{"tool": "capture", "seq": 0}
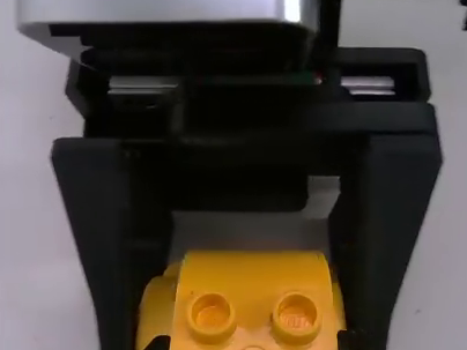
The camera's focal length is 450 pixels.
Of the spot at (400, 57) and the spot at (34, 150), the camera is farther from the spot at (34, 150).
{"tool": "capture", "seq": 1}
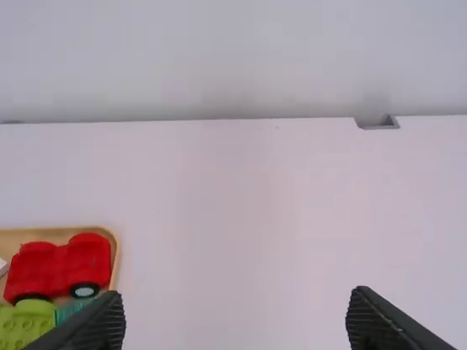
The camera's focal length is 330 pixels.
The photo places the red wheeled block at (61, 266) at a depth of 313 mm.
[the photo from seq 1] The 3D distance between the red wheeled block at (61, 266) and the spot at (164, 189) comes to 148 mm.
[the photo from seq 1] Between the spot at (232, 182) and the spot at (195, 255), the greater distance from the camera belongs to the spot at (232, 182).
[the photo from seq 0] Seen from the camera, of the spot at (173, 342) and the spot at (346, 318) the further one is the spot at (346, 318).
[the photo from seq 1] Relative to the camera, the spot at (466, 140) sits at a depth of 487 mm.
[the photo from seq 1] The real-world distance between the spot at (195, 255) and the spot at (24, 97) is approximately 371 mm.
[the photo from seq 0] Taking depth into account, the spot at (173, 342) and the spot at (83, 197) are 47 mm apart.
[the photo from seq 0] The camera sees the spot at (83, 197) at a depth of 115 mm.
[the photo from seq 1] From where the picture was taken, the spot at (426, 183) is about 429 mm away.
